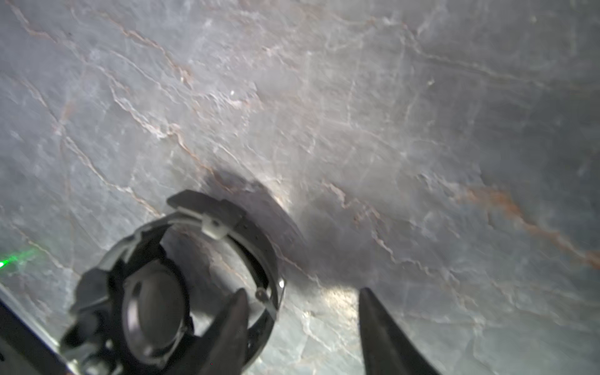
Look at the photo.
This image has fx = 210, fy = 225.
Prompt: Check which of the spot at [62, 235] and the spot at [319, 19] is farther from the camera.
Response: Given the spot at [62, 235] and the spot at [319, 19], the farther one from the lens is the spot at [62, 235].

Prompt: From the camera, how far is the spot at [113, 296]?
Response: The spot at [113, 296] sits 7.5 centimetres from the camera.

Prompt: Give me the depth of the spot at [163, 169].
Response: The camera depth at the spot at [163, 169] is 10.8 centimetres.

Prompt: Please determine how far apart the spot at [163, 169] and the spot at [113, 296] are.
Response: A string stretched from the spot at [163, 169] to the spot at [113, 296] would measure 5.5 centimetres.

